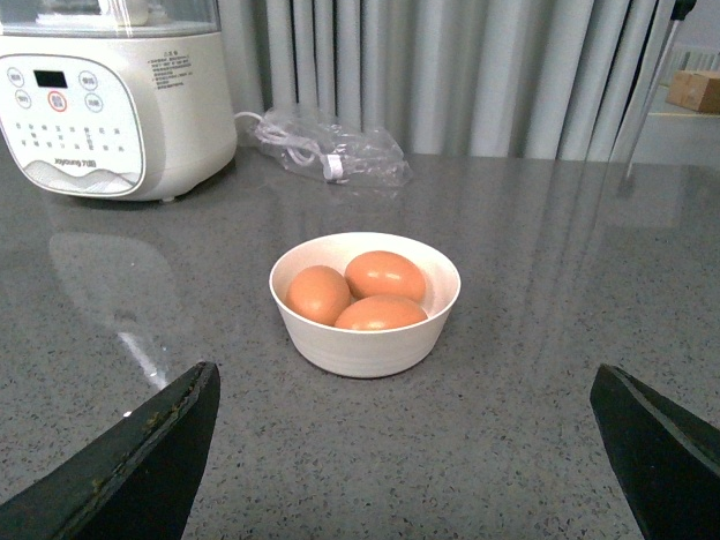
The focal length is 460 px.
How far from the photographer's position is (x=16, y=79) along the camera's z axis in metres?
0.419

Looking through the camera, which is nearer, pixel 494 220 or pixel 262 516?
pixel 262 516

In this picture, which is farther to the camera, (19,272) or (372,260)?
(19,272)

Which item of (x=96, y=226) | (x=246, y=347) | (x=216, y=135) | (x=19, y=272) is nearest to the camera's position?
(x=246, y=347)

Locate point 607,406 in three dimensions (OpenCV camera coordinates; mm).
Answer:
(52, 29, 95)

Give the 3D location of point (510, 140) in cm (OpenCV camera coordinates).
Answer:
(22.8, -19.7, 69.5)

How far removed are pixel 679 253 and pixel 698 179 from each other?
25.9 centimetres

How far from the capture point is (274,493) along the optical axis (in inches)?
8.23

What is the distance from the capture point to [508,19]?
60.2cm

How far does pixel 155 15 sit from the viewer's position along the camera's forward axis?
1.533 ft

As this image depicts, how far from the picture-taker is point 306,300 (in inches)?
11.03

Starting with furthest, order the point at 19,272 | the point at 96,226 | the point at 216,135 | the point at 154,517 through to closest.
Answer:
the point at 216,135
the point at 96,226
the point at 19,272
the point at 154,517

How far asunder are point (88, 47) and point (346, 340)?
1.191 feet

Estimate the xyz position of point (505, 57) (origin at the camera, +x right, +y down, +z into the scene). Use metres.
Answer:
(0.199, -0.290, 0.623)

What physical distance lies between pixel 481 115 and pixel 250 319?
1.671ft

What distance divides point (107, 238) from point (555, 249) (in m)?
0.420

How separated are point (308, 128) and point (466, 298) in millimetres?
381

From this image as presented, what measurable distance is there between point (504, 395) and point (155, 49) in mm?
419

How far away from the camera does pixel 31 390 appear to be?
0.262 m

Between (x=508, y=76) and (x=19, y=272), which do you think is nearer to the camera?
(x=19, y=272)

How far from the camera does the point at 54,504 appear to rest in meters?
0.060

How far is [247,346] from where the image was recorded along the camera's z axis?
298 millimetres

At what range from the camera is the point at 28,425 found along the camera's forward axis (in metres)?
0.241
